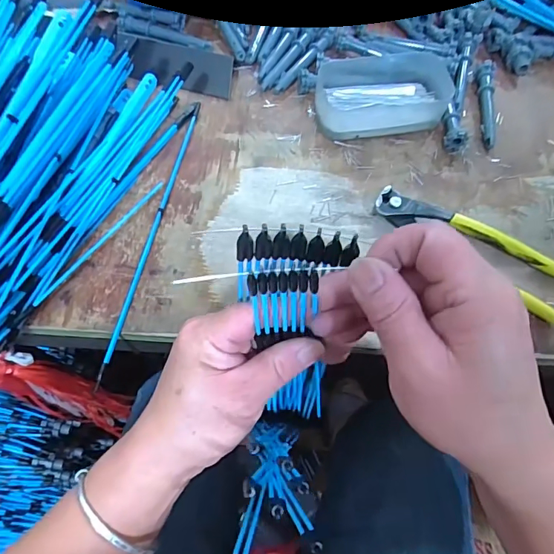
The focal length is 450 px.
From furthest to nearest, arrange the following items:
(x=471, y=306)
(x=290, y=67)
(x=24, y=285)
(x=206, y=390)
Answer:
(x=290, y=67)
(x=24, y=285)
(x=206, y=390)
(x=471, y=306)

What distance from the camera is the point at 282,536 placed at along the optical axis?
422 mm

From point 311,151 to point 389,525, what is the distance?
0.34 meters

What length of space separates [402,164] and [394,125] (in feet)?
0.12

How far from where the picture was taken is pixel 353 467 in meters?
0.42

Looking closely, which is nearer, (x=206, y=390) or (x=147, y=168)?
(x=206, y=390)

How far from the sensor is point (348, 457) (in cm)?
43.1

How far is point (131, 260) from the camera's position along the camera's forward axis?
0.35 m

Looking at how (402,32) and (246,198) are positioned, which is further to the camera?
(402,32)

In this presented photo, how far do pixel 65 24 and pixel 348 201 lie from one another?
252 mm

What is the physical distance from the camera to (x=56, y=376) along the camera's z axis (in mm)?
460

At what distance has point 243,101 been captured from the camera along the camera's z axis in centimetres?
43.3

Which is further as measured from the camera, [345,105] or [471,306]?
[345,105]

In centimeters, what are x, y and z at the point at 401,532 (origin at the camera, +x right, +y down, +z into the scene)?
(10.6, 21.7, 37.9)

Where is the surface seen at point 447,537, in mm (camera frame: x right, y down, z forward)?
(145, 221, 379)

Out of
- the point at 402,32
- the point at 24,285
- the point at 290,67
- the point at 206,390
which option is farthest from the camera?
the point at 402,32

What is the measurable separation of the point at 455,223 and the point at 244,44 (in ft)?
0.90

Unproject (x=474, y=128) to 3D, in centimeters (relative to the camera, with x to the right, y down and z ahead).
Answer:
(19.1, -14.3, 43.2)

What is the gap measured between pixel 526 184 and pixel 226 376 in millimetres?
339

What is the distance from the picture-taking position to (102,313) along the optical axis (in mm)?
331

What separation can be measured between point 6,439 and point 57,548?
475 mm

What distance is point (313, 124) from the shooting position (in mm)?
423

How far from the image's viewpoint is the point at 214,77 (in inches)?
16.66
